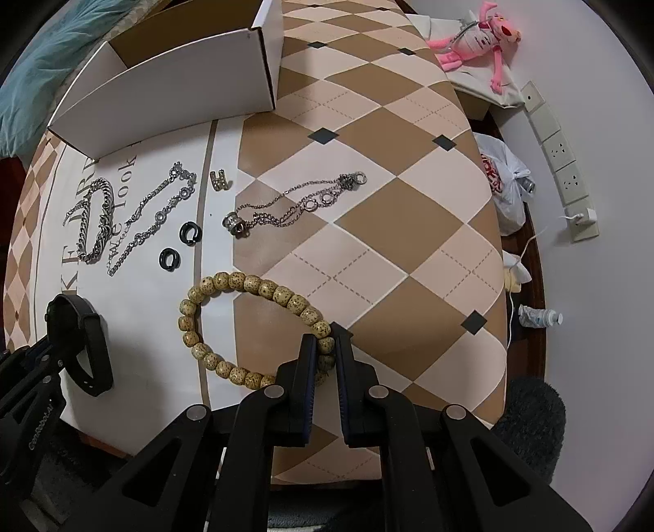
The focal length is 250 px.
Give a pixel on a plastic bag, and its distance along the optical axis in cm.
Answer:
(502, 180), 42.5 cm

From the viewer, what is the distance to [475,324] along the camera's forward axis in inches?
5.18

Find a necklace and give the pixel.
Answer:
(294, 204)

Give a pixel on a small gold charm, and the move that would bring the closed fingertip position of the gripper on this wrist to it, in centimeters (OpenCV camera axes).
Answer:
(218,180), offset (-6.7, -9.7, 0.8)

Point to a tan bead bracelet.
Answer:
(254, 284)

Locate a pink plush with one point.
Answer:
(478, 37)

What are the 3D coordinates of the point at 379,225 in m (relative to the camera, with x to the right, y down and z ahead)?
(0.030, -0.030, 0.136)

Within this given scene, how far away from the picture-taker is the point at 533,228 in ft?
1.727

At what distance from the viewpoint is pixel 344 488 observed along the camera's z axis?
11.9 centimetres

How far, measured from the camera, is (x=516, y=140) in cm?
49.6

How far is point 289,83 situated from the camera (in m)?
0.147

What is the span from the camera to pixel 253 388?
122 millimetres

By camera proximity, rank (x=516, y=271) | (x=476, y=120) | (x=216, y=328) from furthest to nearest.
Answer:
1. (x=476, y=120)
2. (x=516, y=271)
3. (x=216, y=328)

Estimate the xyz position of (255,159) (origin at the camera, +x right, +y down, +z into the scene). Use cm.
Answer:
(-4.3, -7.3, 13.9)

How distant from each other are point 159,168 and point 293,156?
0.321 ft

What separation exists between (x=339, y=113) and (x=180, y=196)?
0.386ft

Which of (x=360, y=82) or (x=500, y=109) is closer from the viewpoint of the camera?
(x=360, y=82)

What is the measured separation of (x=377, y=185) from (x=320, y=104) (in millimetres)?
74

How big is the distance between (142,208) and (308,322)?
0.136m

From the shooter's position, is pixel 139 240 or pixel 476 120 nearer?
pixel 139 240

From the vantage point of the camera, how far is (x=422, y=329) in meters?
0.131

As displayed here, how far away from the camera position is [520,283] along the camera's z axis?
0.500 m
